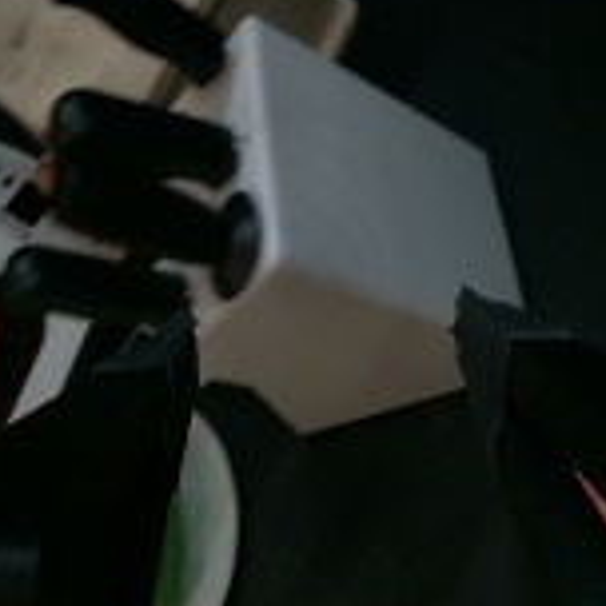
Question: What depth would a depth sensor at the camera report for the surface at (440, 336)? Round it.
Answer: 22cm

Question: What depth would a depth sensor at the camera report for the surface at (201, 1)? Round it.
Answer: 25cm

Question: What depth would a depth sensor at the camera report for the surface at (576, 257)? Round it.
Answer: 27cm

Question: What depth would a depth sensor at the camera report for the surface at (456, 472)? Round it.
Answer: 26cm

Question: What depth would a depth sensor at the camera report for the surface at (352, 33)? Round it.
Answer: 34cm

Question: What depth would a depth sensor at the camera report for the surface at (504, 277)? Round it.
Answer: 24cm

